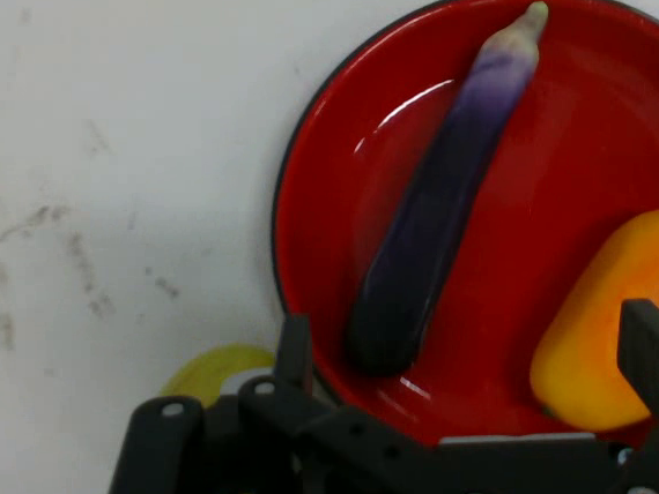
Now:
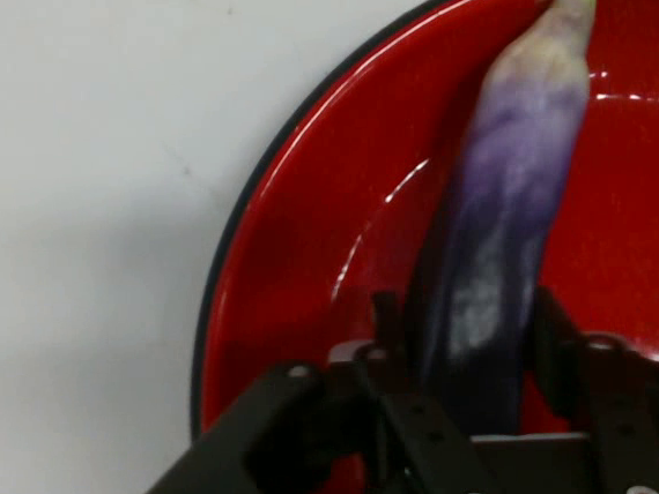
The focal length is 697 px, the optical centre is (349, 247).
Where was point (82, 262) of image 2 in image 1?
[239, 106]
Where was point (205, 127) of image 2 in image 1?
[323, 46]
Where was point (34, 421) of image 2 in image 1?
[195, 184]
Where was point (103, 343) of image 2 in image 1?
[241, 151]
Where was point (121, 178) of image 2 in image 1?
[271, 65]
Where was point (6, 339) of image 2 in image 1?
[189, 138]
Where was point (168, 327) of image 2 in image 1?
[278, 150]
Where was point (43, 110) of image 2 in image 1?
[236, 20]
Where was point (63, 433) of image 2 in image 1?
[209, 193]
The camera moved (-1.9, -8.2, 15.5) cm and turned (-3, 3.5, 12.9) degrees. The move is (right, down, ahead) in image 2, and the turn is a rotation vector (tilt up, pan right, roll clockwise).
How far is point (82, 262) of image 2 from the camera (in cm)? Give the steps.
Match in image 1: (239, 106)
Lens distortion: small
Corrected for the turn = (239, 106) rotated by (3, -3.5, -12.9) degrees = (160, 100)
Parallax in y = 100 − 262 = -162 px
Pixels from centre = 100 − 247 = -147 px
Depth = (focal length × move down − pixels from centre × move ahead) ÷ parallax = (697 × (-8.2) − (-147) × 15.5) ÷ (-162) = (-5715.4 − (-2278.5)) ÷ (-162) = -3436.9 ÷ (-162) = 21.2 cm
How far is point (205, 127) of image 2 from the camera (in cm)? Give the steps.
Match in image 1: (323, 46)
Lens distortion: small
Corrected for the turn = (323, 46) rotated by (3, -3.5, -12.9) degrees = (230, 21)
Parallax in y = 21 − 127 = -106 px
Pixels from centre = 21 − 247 = -226 px
Depth = (focal length × move down − pixels from centre × move ahead) ÷ parallax = (697 × (-8.2) − (-226) × 15.5) ÷ (-106) = (-5715.4 − (-3503)) ÷ (-106) = -2212.4 ÷ (-106) = 20.9 cm
